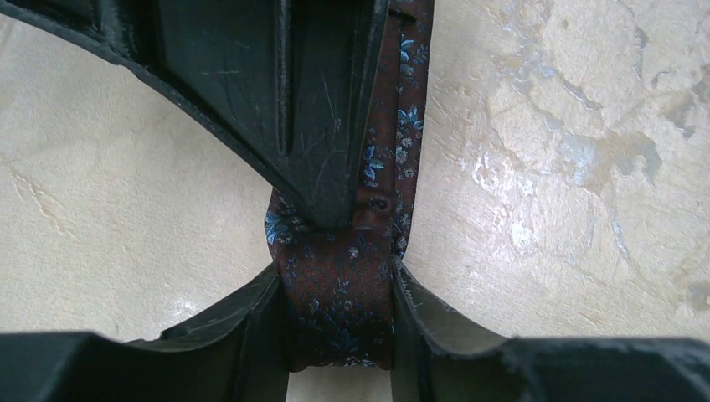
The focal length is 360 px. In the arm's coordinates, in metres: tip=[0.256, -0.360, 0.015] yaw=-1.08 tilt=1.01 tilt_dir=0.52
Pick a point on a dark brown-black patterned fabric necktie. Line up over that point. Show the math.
Dark brown-black patterned fabric necktie: at (333, 263)
Spot straight below the gripper: (341, 262)
Gap right in the image ≈ 0.000 m
Gap up in the image ≈ -0.001 m
Image right, in the arm's axes = (cos(yaw), sin(yaw)) = (cos(-1.08), sin(-1.08)) = (0.471, -0.882)
Image up, in the arm's axes = (-sin(yaw), cos(yaw)) = (0.882, 0.471)
Move = gap right × image right + gap up × image up = 0.000 × (0.471, -0.882) + (-0.001) × (0.882, 0.471) = (-0.001, 0.000) m
New position = tip + move = (0.256, -0.360) + (-0.001, 0.000) = (0.255, -0.360) m
Distance to move = √((-0.001)² + 0.000²) = 0.001 m
Lined up before moving (within 0.02 m)? 0.001 < 0.02, so yes
